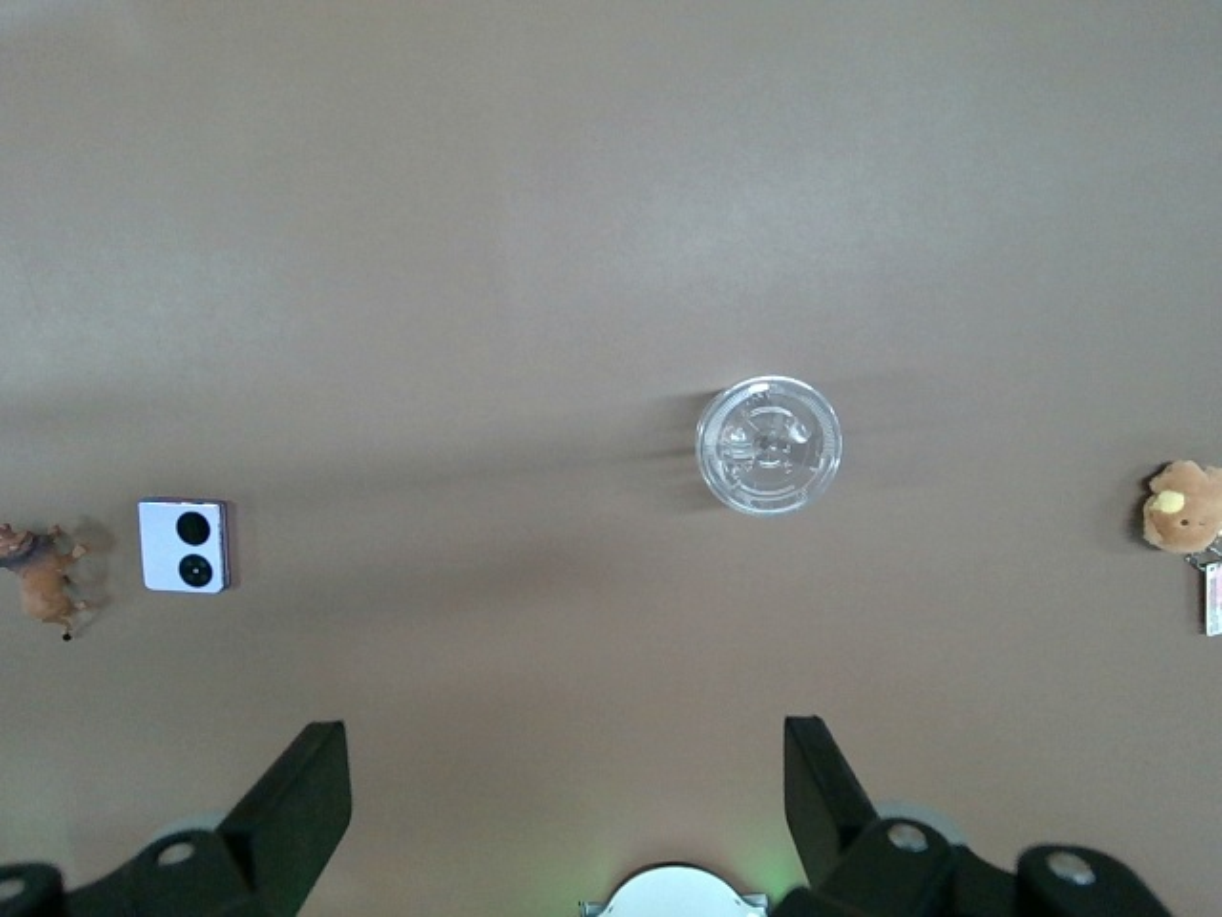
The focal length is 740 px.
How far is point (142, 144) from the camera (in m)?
0.62
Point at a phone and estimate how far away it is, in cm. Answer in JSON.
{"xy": [184, 547], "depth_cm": 66.2}
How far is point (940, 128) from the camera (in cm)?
59.1
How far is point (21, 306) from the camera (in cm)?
64.8
